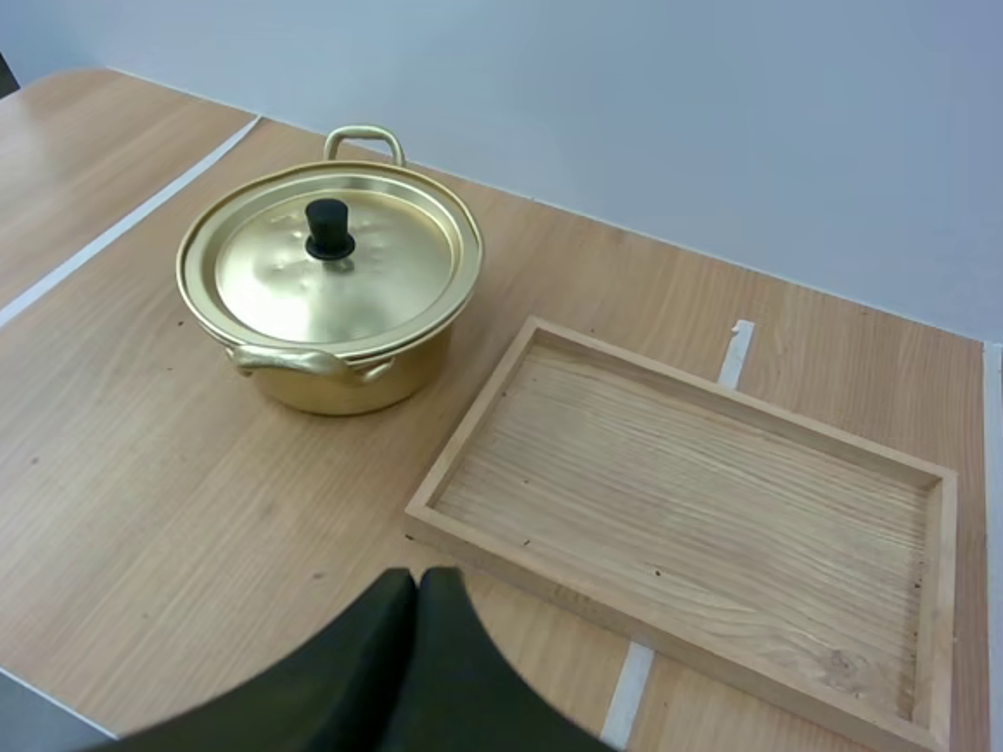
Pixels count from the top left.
> Compared with the lid knob, is the shallow wooden tray located at (760, 543) on the right or the left in the picture?
right
> The shallow wooden tray located at (760, 543) is the goal: which vertical direction on screen gets the lid knob there?
down
